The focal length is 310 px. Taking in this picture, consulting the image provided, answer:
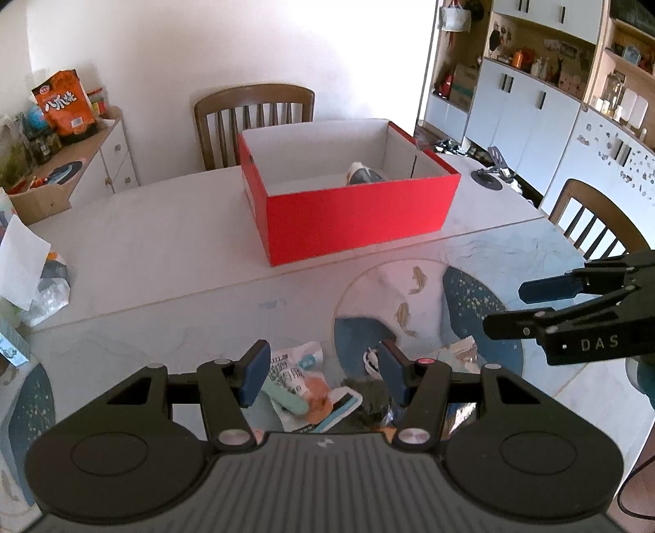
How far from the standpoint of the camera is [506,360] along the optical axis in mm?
315

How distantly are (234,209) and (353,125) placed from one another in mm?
256

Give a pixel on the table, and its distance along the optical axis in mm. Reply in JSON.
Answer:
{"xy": [155, 245], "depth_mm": 411}

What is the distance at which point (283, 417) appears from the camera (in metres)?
0.25

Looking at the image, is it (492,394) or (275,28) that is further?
(275,28)

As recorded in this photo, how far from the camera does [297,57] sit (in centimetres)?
95.0

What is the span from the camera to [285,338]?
32.6 centimetres

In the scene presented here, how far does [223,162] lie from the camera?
1.13 m

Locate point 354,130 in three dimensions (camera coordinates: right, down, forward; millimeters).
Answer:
(53, -257, 509)

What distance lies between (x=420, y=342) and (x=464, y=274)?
14.2 centimetres

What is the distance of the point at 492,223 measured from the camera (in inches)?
19.89

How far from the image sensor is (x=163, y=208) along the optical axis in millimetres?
473

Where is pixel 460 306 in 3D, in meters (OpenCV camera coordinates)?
(0.177, 0.042, 0.370)

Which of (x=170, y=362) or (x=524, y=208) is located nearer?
(x=170, y=362)

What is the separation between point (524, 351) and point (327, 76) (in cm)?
116.9

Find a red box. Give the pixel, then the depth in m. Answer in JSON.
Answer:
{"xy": [356, 221], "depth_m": 0.385}

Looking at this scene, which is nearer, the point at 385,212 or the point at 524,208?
the point at 385,212

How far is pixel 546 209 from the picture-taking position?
1840mm

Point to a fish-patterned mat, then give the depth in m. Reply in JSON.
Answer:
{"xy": [470, 303], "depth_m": 0.372}

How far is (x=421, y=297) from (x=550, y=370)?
0.684 feet
